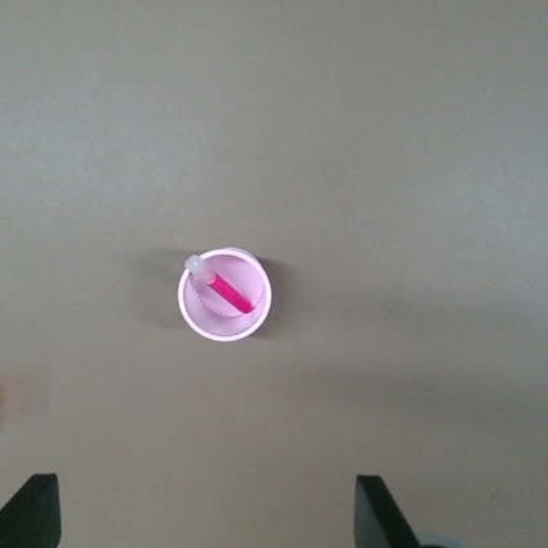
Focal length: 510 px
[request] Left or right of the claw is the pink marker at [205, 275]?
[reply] I'm going with left.
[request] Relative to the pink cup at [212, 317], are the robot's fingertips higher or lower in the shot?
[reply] The robot's fingertips are lower in the shot.
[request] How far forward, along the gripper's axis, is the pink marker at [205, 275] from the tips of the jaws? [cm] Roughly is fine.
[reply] Something like 33 cm.
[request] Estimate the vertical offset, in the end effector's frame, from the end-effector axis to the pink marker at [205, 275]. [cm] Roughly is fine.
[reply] Go 7 cm up.
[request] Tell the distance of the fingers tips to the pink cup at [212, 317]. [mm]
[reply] Looks like 398 mm.
